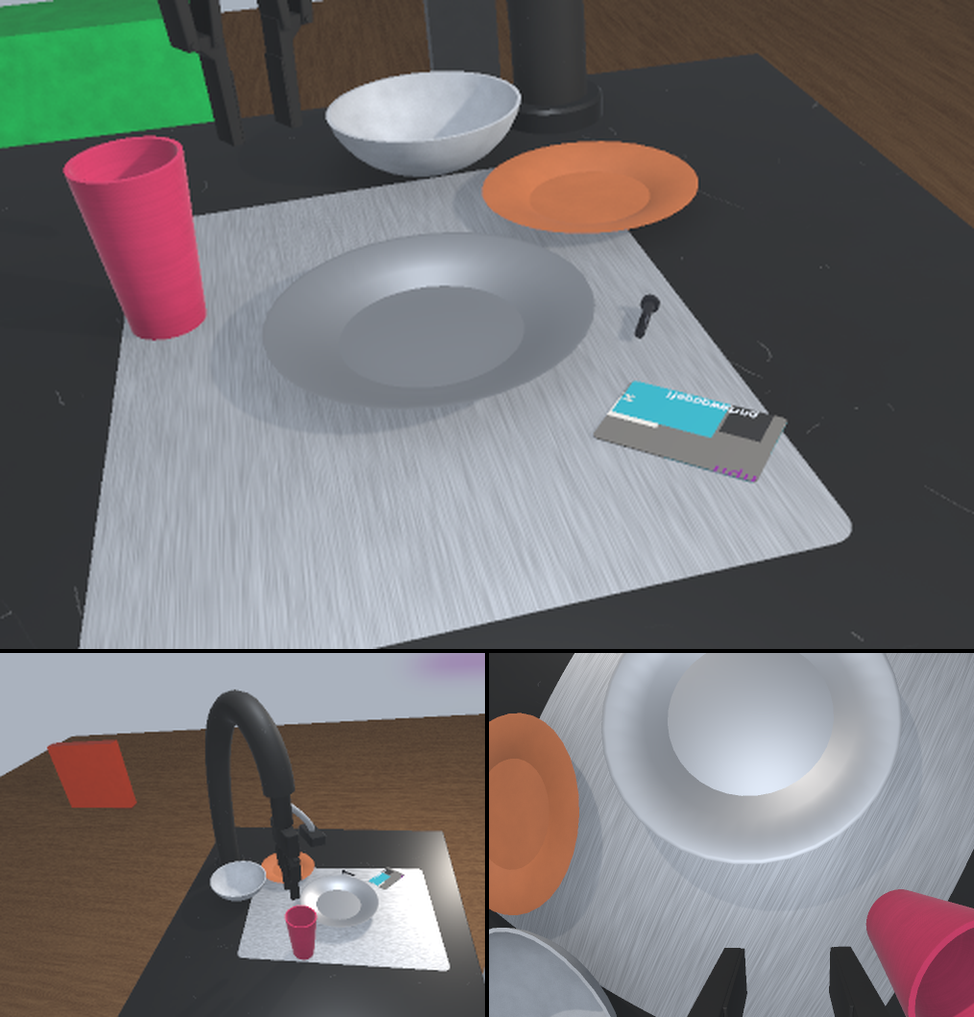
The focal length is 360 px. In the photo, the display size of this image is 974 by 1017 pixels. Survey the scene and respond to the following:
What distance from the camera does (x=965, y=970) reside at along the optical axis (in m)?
0.159

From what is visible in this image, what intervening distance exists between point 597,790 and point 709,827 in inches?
3.56

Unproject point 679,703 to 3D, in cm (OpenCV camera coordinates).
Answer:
(-3.7, -8.9, 23.0)

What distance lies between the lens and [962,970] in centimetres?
16.1

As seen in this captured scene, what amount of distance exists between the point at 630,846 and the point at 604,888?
0.124 ft

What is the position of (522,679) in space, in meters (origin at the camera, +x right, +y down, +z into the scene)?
(-0.183, -0.132, 0.250)

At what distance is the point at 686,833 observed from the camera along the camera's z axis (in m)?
0.220

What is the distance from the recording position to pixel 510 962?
0.249 metres

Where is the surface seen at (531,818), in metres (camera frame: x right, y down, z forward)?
(-0.156, -0.014, 0.248)

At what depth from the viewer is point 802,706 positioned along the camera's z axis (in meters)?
0.221

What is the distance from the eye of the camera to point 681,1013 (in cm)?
24.5

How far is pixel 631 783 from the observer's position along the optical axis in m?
0.222

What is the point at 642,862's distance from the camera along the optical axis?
0.242 m

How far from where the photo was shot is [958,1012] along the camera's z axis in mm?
139

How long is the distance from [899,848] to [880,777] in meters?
0.054

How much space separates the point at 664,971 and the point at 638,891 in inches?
2.41
